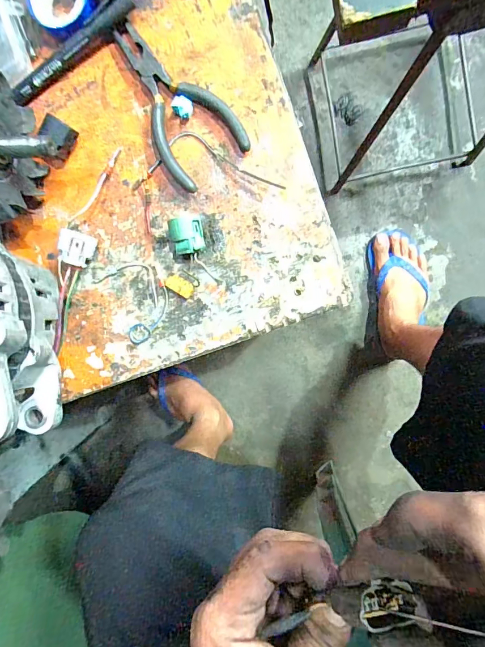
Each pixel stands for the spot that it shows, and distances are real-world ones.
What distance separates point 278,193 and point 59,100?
0.200 metres

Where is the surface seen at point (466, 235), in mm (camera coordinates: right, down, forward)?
(450, -177, 751)

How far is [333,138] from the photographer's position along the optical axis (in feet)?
2.395

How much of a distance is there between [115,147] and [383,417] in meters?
0.738

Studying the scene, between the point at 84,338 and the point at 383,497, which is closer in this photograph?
the point at 84,338

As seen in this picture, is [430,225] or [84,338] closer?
[84,338]

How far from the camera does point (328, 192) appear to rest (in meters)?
0.765

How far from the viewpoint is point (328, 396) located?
81.1 cm

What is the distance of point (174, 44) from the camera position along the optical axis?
0.297 metres

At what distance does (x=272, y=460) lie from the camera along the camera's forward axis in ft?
2.705

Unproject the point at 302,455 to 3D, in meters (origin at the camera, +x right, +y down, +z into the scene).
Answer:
(0.131, 0.288, 0.817)

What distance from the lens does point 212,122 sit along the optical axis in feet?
0.989

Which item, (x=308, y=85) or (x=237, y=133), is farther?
(x=308, y=85)

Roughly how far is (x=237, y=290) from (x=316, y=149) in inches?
22.61

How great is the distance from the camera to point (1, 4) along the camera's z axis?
29.1 cm

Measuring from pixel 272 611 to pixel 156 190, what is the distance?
30.8 centimetres

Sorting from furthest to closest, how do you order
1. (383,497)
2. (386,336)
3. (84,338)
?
(383,497), (386,336), (84,338)

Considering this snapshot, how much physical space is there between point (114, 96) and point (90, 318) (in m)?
0.187

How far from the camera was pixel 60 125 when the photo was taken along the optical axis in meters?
0.301

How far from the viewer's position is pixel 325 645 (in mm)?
183

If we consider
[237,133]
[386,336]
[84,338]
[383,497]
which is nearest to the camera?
[237,133]

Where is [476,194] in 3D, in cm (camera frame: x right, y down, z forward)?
(46.3, -25.6, 74.0)

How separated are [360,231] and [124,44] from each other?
1.899 ft
